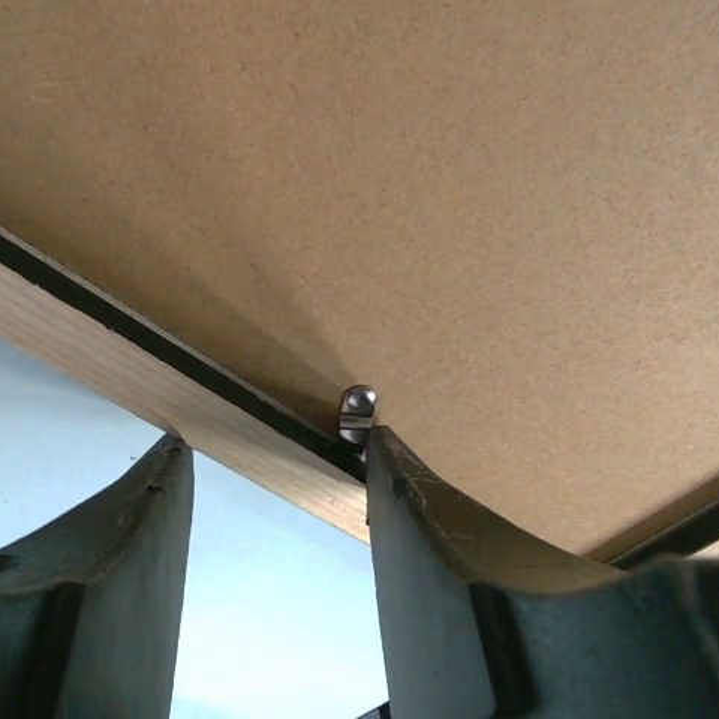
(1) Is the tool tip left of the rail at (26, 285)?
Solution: Nope
